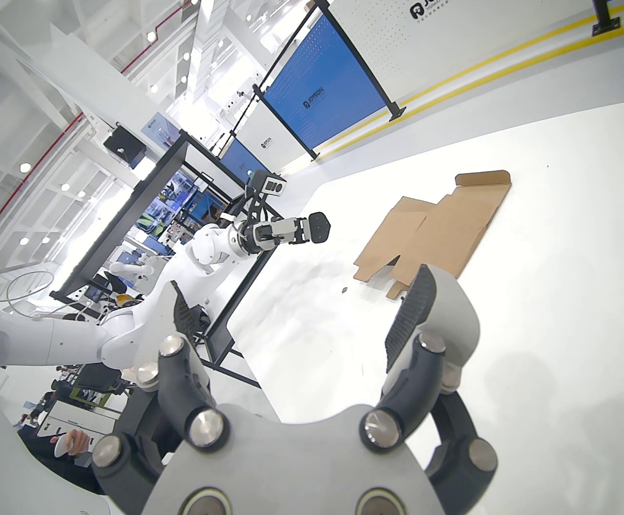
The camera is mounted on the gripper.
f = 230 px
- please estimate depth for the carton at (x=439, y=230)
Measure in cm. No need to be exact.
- The depth is 33 cm.
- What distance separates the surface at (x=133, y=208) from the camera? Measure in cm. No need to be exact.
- Around 85 cm.
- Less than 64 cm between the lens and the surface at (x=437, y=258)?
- yes
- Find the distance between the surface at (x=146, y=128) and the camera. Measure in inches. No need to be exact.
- Estimated at 116 in.
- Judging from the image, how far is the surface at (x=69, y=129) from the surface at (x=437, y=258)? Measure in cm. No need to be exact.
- roughly 598 cm
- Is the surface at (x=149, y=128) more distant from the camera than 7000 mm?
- no
